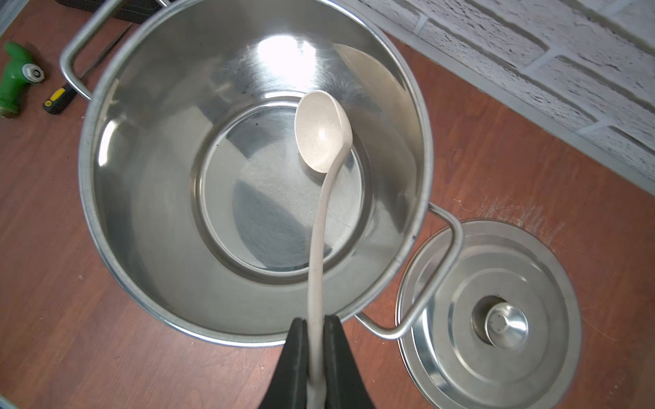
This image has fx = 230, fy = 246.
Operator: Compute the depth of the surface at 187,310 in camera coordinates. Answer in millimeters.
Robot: That's 180 mm.
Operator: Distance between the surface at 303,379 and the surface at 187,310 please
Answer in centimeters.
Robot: It's about 15.3 cm.
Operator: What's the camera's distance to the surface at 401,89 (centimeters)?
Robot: The camera is 18.9 cm from the surface at 401,89.
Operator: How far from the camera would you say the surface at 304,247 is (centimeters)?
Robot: I'd say 32.2 cm.
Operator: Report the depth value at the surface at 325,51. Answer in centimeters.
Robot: It's 23.2 cm away.
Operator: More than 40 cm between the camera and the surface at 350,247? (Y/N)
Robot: N.
